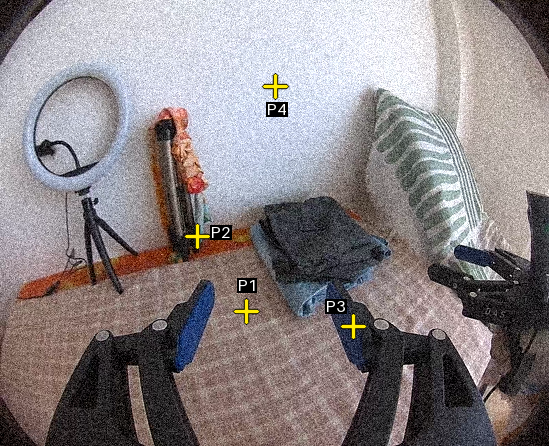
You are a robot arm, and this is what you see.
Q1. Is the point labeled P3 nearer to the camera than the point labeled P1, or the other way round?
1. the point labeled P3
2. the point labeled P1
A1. 1

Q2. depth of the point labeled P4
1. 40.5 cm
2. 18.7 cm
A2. 1

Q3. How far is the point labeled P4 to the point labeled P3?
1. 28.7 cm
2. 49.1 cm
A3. 2

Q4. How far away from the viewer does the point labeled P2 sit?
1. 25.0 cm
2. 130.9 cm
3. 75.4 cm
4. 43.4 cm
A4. 4

